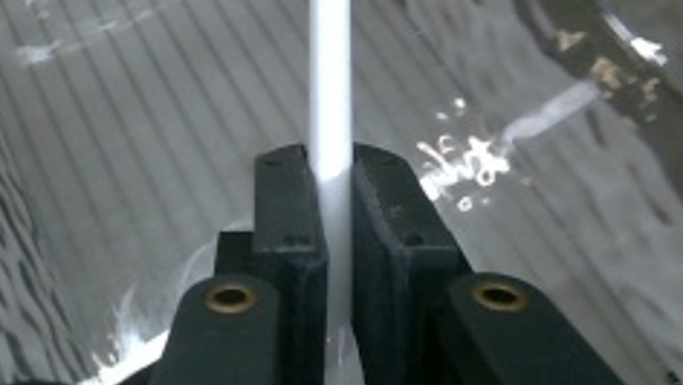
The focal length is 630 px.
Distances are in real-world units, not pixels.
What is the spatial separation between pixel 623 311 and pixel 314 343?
5.99 inches

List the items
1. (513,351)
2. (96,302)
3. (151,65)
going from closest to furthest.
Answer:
1. (513,351)
2. (96,302)
3. (151,65)

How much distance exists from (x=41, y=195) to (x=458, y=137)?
0.14m

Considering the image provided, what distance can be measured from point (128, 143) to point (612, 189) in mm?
156

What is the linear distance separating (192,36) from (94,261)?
3.43 inches

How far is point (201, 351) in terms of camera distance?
2.46 inches

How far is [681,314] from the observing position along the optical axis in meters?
0.20

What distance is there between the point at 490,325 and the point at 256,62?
0.17 meters

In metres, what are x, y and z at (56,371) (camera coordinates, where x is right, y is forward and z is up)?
(-0.068, 0.145, -0.043)

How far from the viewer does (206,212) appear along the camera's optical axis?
20.1 cm

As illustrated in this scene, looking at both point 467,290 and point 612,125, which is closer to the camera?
point 467,290

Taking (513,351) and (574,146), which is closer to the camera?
(513,351)

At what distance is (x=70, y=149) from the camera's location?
20.4 centimetres

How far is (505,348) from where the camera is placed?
64 millimetres

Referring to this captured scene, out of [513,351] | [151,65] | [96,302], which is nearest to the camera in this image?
[513,351]

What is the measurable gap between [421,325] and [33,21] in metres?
0.20

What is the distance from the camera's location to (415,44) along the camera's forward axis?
0.741 feet

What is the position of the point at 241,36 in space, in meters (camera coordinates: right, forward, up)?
(-0.036, 0.223, 0.057)

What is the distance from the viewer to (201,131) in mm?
210

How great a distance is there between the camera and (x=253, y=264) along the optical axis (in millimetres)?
79

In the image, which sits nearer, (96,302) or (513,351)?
(513,351)

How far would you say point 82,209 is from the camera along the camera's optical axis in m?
0.20

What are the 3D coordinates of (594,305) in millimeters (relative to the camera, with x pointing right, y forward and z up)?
(76, 201, -34)
